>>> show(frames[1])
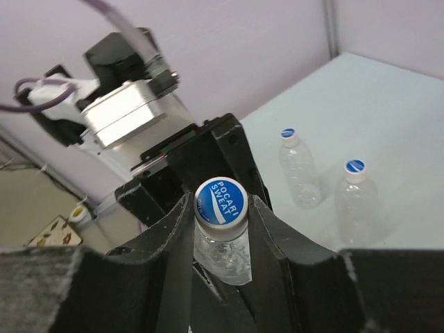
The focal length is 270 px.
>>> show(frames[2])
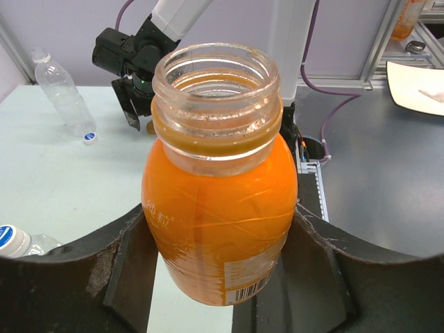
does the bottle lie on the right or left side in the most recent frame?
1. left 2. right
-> 1.
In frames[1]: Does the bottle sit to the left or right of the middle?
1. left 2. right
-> 2.
